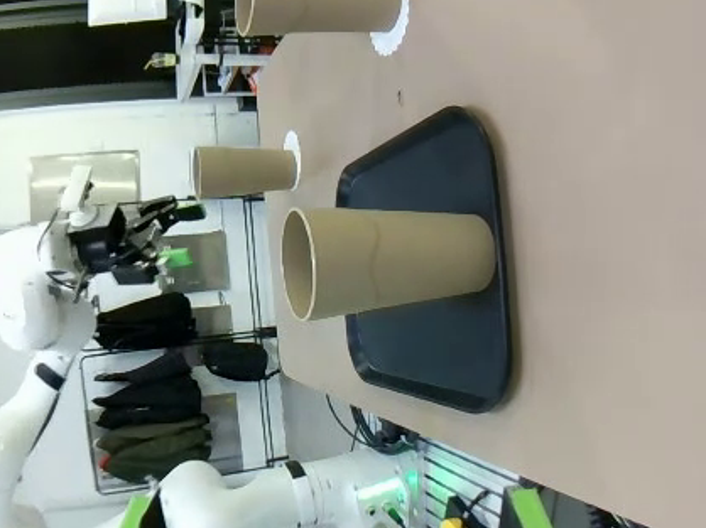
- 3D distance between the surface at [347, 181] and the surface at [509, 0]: 35.2 centimetres.
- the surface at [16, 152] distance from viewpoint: 370.6 centimetres.
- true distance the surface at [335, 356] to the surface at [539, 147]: 51.8 centimetres.
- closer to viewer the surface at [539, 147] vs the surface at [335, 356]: The surface at [539, 147].
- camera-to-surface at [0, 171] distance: 365.7 centimetres.
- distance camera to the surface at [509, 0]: 44.4 centimetres.
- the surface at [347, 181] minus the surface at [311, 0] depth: 19.3 centimetres.
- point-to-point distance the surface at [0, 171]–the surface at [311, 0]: 389.1 centimetres.
